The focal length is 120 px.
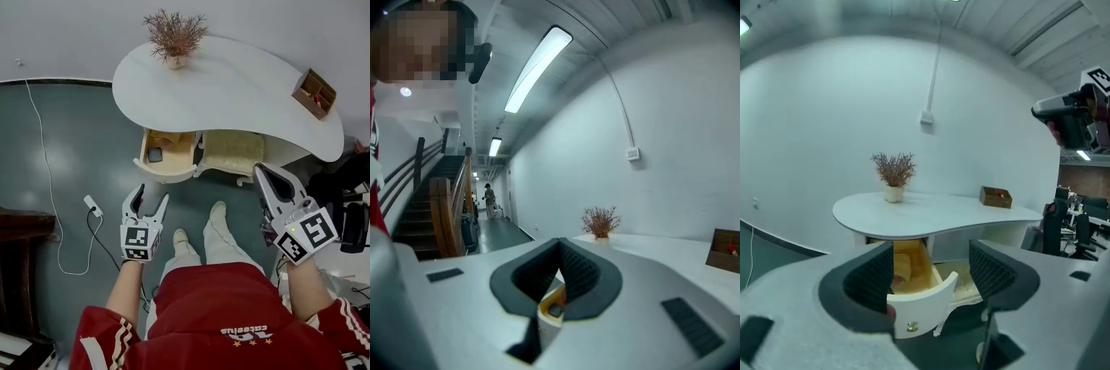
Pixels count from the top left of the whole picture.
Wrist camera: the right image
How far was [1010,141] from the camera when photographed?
1055 mm

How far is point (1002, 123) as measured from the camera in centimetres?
101.8

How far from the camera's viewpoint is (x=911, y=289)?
0.41m

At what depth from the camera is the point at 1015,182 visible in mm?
1130

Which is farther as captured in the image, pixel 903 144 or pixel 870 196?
pixel 903 144

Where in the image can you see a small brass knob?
(911, 327)

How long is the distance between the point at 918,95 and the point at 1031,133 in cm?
131.0

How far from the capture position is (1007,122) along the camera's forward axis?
1025 mm

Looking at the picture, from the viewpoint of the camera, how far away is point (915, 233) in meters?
0.36

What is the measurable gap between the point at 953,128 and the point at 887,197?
2.472 ft

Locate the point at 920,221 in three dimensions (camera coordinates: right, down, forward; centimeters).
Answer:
(-1.7, 13.3, 45.0)

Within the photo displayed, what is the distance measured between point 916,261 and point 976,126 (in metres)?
1.10

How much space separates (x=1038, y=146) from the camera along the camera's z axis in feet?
3.72

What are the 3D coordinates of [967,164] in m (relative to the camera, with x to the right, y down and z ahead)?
(0.363, -0.173, 1.016)

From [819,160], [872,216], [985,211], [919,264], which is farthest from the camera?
[819,160]

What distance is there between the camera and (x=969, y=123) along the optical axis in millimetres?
971

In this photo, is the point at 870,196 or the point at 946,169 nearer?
the point at 870,196

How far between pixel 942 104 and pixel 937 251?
1.31m
